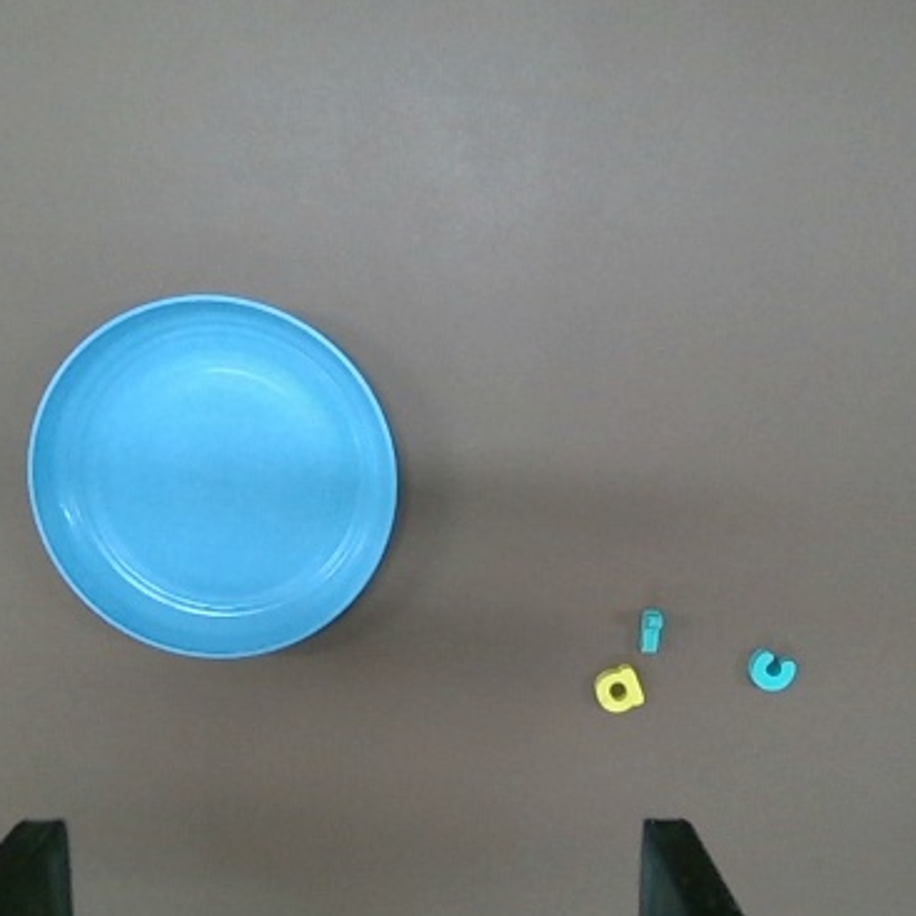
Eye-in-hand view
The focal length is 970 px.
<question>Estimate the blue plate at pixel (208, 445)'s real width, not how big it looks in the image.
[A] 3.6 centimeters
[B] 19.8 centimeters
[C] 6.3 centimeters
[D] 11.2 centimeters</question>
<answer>B</answer>
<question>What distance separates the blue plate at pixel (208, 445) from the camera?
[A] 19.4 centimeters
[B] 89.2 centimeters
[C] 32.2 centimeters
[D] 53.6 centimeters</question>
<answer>D</answer>
